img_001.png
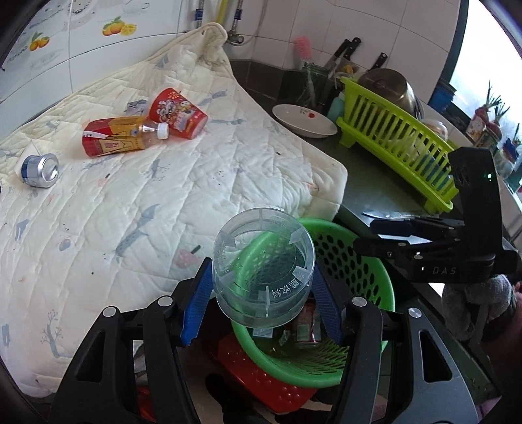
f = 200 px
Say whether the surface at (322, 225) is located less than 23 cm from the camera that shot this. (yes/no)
No.
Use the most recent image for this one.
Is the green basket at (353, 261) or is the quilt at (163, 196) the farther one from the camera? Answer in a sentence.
Checking the green basket at (353, 261) against the quilt at (163, 196), the farther from the camera turns out to be the green basket.
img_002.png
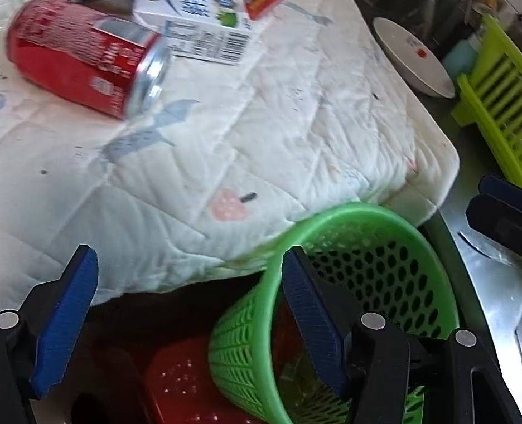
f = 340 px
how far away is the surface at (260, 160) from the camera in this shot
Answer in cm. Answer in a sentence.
From the look of it, the surface at (260, 160) is 26.6 cm from the camera.
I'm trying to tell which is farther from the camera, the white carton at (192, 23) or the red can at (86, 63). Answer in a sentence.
Between the white carton at (192, 23) and the red can at (86, 63), the object deeper in the scene is the white carton.
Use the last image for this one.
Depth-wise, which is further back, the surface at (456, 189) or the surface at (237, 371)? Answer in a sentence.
From the camera's viewpoint, the farther of the surface at (456, 189) and the surface at (237, 371) is the surface at (456, 189).
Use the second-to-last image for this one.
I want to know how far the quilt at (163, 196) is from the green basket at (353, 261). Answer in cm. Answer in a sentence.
The vector from the quilt at (163, 196) to the green basket at (353, 261) has a length of 34.6 cm.
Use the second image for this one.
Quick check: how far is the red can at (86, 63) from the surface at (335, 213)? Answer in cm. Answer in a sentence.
The 3D distance between the red can at (86, 63) and the surface at (335, 213) comes to 25.0 cm.
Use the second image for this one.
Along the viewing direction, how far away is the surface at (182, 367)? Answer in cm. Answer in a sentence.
The depth of the surface at (182, 367) is 43.5 cm.
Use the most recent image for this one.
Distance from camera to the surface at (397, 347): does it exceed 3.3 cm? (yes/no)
Yes.
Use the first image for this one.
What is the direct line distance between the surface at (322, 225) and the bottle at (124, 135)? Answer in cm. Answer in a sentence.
The distance separating the surface at (322, 225) and the bottle at (124, 135) is roughly 38.9 cm.
